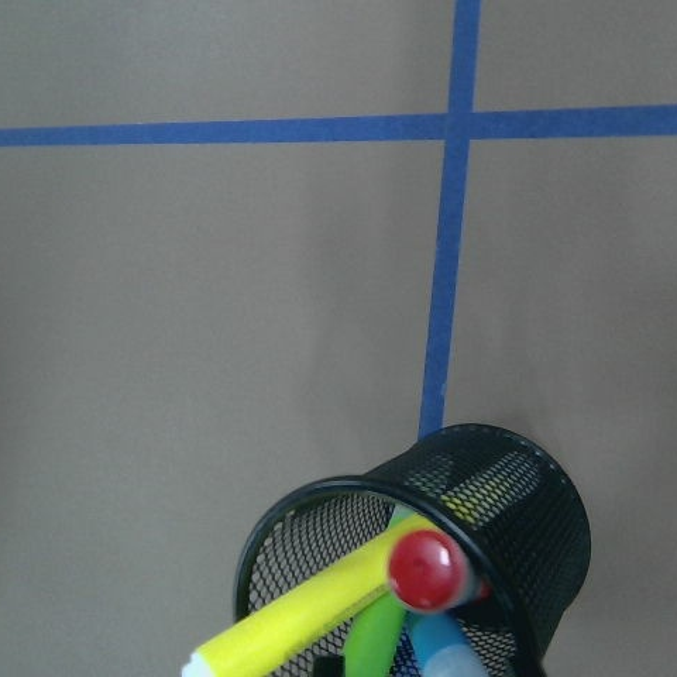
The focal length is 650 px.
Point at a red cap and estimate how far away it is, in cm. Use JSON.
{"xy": [426, 569], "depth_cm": 18.2}
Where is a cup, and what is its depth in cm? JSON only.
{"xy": [536, 495], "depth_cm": 22.0}
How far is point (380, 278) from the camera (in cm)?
27.0
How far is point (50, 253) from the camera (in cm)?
36.6
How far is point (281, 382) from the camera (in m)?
0.297
